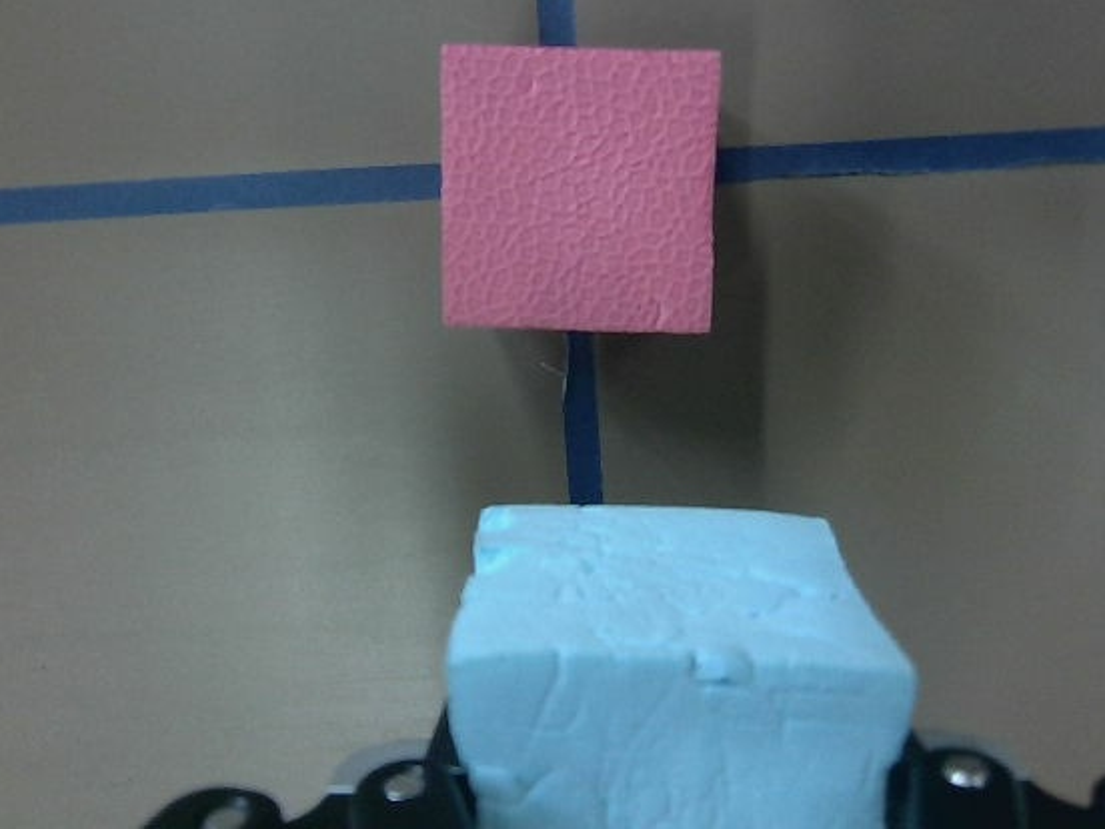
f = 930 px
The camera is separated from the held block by 11.9cm.
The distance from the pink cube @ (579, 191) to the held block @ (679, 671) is 11.0cm.
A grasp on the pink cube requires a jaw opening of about 5.8cm.
